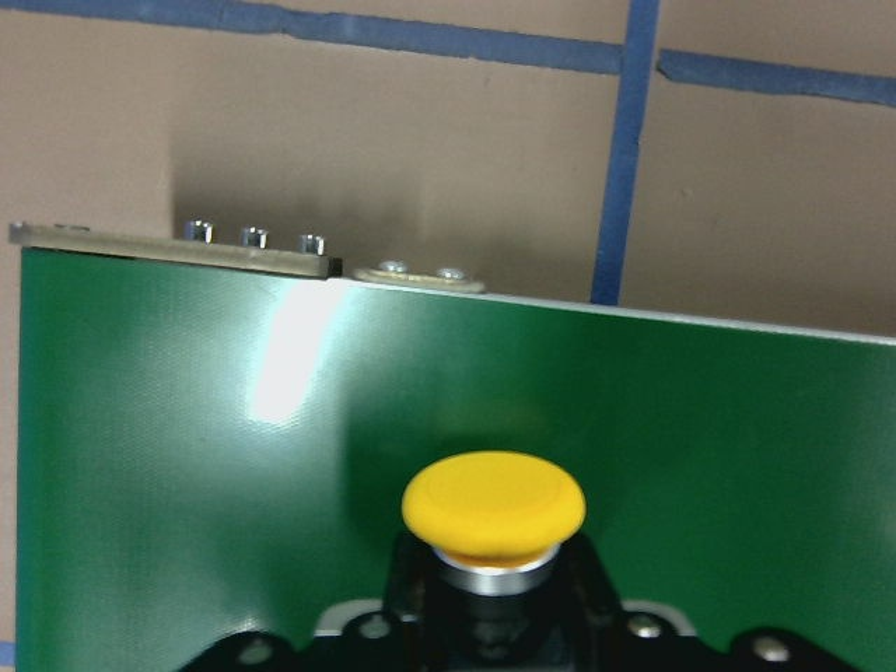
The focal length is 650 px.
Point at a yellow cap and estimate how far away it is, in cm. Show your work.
Position in the image: (490, 507)
Endpoints: (402, 508), (584, 508)
Size in pixels = 584 - 402 = 182 px
Real size ≈ 4.1 cm
Distance = focal length × real size / size in pixels = 650 × 4.1 / 182 = 14.6 cm
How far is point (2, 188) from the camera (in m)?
0.226
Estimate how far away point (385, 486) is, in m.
0.169
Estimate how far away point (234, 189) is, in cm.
22.5
